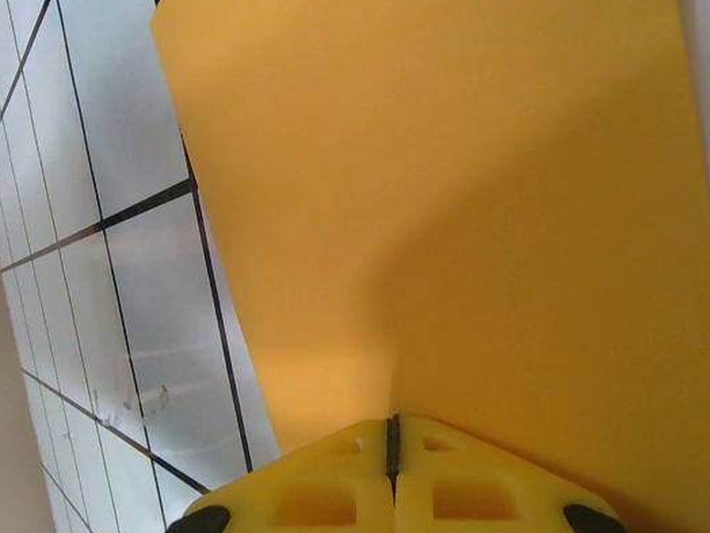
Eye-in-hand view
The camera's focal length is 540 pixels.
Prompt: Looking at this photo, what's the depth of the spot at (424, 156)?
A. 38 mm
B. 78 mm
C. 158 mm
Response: B. 78 mm

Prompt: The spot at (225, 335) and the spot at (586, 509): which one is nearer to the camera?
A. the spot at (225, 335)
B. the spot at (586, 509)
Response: B. the spot at (586, 509)

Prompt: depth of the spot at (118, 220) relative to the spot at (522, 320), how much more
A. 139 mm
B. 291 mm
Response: A. 139 mm

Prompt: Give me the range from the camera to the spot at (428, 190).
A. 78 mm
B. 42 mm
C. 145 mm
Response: A. 78 mm

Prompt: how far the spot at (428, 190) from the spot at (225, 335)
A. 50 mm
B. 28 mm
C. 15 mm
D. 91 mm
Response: D. 91 mm

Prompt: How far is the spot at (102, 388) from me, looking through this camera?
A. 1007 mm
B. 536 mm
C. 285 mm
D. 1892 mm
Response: C. 285 mm

